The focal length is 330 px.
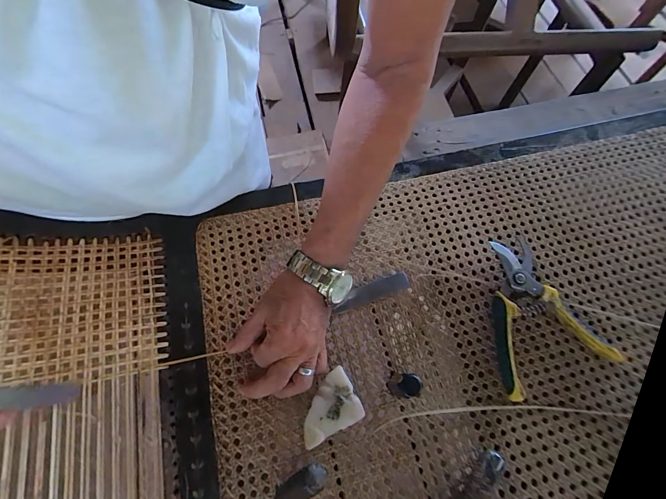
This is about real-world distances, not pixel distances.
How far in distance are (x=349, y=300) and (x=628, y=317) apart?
34.5 centimetres

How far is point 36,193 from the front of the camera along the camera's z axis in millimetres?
276

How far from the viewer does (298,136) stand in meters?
1.463

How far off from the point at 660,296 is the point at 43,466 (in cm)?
72.2

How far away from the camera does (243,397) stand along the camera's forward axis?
0.379m

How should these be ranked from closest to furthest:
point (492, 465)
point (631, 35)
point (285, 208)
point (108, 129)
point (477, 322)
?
1. point (108, 129)
2. point (492, 465)
3. point (477, 322)
4. point (285, 208)
5. point (631, 35)

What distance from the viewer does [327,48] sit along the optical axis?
5.436 ft

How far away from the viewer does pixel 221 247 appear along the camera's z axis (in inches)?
17.42

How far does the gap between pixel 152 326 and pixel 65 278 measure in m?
0.113

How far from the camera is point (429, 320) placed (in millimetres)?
407

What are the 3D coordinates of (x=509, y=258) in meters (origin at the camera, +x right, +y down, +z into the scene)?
(0.225, 0.011, 0.424)

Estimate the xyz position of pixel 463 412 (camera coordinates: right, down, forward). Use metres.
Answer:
(0.147, 0.184, 0.374)

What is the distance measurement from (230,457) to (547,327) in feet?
1.312

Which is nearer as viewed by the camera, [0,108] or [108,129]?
[0,108]

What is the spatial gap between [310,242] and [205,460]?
262mm

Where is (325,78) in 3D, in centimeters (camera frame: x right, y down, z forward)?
(-3.6, -84.4, 163.2)

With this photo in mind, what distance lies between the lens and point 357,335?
0.405 m

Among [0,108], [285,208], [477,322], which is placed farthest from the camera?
[285,208]

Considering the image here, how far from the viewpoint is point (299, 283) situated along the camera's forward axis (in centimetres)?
35.4

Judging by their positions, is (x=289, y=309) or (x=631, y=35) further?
(x=631, y=35)

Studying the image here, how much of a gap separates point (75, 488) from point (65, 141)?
32.9 cm

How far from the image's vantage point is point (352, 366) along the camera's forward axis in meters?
0.392

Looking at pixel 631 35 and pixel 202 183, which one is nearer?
pixel 202 183
